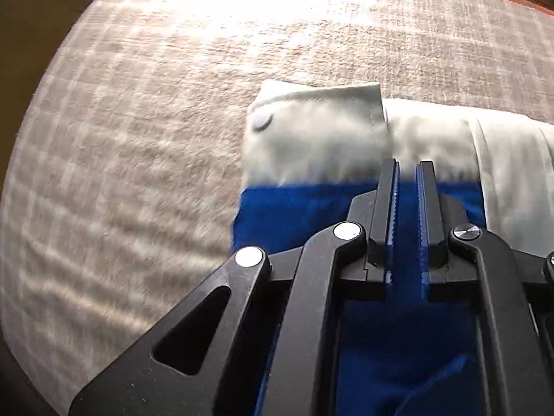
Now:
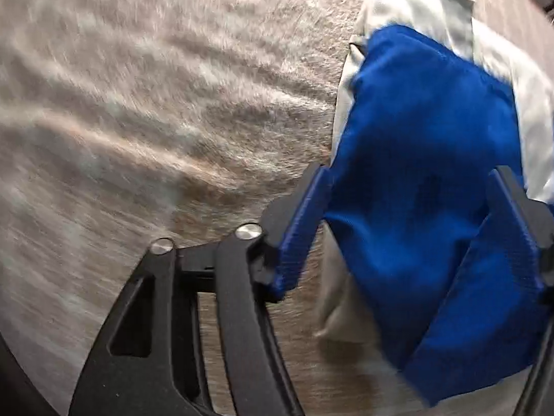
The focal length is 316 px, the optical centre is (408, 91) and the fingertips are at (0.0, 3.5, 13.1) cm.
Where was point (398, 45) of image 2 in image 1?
[249, 219]
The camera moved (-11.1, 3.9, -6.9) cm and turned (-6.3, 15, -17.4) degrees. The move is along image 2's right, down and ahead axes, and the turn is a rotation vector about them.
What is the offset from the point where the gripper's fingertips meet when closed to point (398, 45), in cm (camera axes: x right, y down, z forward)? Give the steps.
Same point in image 1: (249, 219)
Lens distortion: too large to triangulate
Depth by eye ~ 18.1 cm
Right of the camera = (x - centre x) * depth / focal length = (398 - 408) * 18.1 / 316 = -0.6 cm
Down from the camera = (y - centre y) * depth / focal length = (45 - 91) * 18.1 / 316 = -2.6 cm
From the fingertips = (right, down, depth) - fingertips = (-0.6, -2.6, 18.1) - (0.0, 3.5, 13.1) = (-0.6, -6.1, 5.0) cm
Would closing now pinch that exact spot? no
